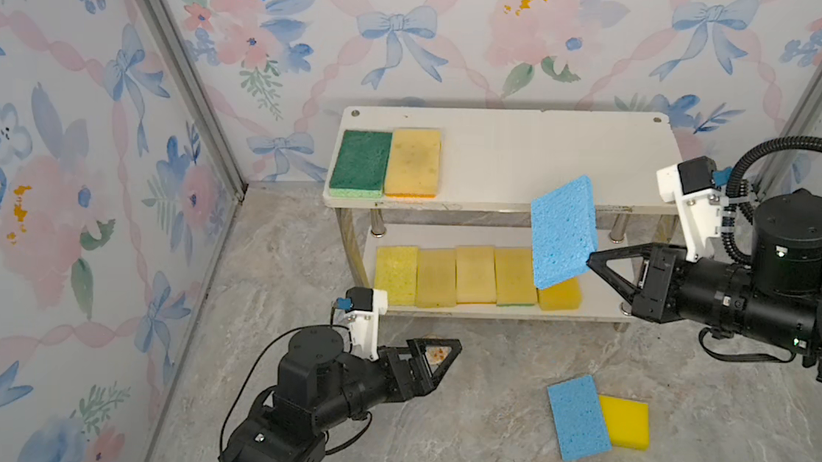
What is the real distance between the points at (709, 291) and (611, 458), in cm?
49.9
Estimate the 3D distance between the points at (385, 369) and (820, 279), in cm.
45.7
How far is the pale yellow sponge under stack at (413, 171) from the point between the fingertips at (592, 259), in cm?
29.3
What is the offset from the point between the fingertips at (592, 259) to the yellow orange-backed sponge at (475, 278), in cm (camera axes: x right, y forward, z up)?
-11.4, 41.5, -4.6
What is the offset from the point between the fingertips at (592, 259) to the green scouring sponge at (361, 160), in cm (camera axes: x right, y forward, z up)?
-27.2, 19.0, 12.9
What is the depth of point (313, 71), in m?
1.049
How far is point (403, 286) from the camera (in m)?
0.967
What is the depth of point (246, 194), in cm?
123.3
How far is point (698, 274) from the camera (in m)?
0.469
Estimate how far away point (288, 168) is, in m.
1.235
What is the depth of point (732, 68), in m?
1.049
